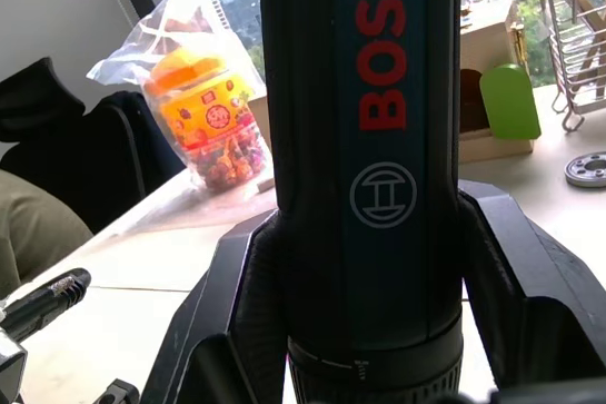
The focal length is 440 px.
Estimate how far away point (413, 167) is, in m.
0.070
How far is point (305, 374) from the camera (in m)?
0.088
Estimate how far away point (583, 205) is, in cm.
28.9
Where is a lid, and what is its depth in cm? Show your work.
Location: (181, 67)
Edges: (150, 79), (213, 55)
Span in the image = sqrt((213 - 150)^2 + (79 - 55)^2) = 67 px
True span: about 8.8 cm
Depth = focal length * true span / span in the image = 440 * 8.8 / 67 = 57.8 cm
